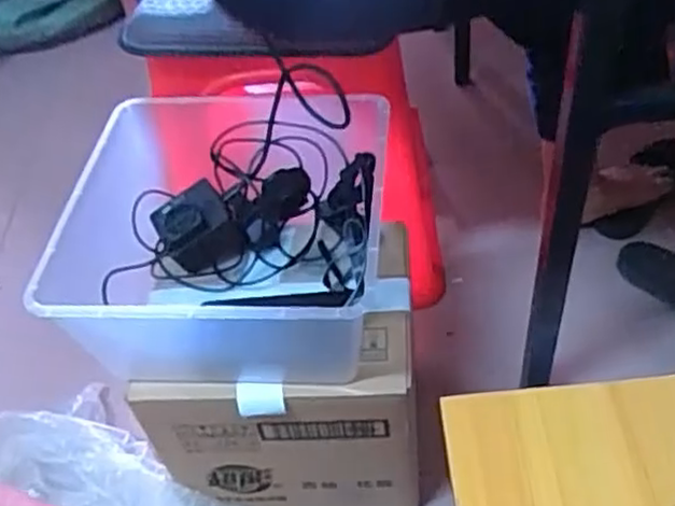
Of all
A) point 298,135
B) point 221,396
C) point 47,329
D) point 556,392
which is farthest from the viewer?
point 47,329

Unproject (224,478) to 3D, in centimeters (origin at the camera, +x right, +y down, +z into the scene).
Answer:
(-12.8, 25.6, 84.9)

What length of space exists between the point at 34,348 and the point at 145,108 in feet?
2.807

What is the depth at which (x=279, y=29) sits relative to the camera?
852 mm

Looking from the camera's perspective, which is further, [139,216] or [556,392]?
[139,216]

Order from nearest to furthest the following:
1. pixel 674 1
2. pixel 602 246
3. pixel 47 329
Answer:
pixel 674 1 < pixel 602 246 < pixel 47 329

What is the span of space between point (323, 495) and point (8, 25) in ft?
4.875

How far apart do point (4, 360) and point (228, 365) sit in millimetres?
954

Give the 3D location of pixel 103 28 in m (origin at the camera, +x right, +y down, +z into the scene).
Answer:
(-0.538, -0.518, 1.742)

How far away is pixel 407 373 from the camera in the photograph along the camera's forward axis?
72.5 cm

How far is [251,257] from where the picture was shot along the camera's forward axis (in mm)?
826

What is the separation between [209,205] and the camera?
0.829 m

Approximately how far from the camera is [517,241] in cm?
119.6

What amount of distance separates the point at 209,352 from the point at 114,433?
0.314 meters

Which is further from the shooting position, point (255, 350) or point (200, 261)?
point (200, 261)

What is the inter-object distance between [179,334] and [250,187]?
7.41 inches

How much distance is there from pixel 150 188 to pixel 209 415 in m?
0.267

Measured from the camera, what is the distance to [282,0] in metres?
0.798

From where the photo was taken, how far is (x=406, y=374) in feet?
2.380

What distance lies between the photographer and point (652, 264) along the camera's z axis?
3.805 ft

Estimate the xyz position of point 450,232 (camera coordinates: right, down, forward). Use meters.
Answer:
(0.200, -0.037, 1.298)

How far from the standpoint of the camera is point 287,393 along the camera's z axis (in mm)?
729

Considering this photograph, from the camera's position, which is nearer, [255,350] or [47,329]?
[255,350]
